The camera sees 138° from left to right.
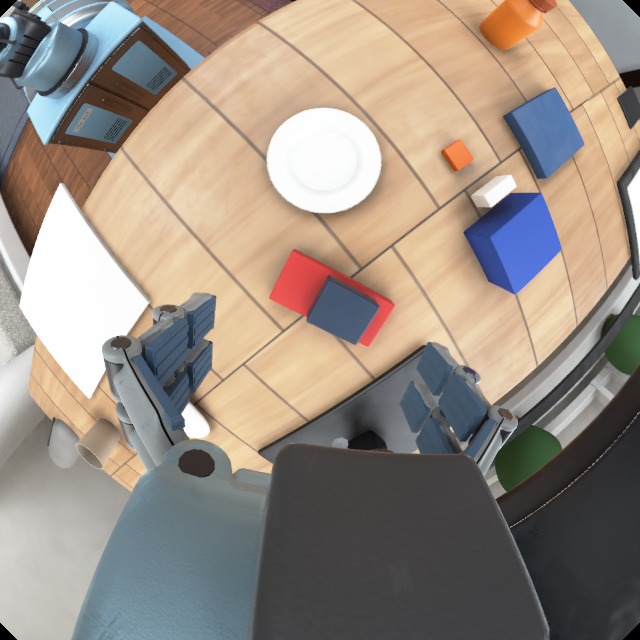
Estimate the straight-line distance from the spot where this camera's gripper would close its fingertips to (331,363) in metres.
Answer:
0.199

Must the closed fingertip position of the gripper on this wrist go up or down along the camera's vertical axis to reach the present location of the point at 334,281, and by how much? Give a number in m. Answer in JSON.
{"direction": "up", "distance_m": 0.058}

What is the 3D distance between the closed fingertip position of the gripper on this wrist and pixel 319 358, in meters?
0.194

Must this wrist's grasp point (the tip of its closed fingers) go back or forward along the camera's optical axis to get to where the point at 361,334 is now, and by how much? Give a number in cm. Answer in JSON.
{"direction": "forward", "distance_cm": 12.7}

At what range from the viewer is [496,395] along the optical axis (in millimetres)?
377

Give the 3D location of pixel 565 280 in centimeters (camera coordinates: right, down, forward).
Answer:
(40.1, -6.4, 29.9)

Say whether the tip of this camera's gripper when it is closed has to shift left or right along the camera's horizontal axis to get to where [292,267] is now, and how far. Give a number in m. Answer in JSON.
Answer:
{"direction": "left", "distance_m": 0.027}

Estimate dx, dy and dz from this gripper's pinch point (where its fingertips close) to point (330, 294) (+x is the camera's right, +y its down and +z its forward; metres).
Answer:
(0.012, -0.046, 0.110)

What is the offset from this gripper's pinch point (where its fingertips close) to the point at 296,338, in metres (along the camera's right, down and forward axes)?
(-0.028, 0.002, 0.181)

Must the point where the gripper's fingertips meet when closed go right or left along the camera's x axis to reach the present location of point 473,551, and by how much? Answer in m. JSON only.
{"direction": "right", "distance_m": 0.019}

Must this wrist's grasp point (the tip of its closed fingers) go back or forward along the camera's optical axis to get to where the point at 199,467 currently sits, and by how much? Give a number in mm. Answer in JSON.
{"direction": "back", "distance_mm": 104}

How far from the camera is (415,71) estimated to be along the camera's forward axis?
0.664ft

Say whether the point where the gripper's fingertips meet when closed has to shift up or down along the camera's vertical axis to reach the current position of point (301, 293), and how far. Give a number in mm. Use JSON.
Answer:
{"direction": "up", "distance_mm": 49}

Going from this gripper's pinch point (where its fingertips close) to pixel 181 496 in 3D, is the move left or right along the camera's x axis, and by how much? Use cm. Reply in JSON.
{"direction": "left", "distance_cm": 2.3}

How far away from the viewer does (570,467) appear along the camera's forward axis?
0.132m

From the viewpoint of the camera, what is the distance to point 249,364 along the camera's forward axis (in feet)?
1.125

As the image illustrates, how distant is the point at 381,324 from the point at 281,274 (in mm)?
126

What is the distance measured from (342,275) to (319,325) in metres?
0.060

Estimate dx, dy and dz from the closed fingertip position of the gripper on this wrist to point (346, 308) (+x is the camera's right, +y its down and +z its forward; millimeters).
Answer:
(28, -32, 116)

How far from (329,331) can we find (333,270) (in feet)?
0.215
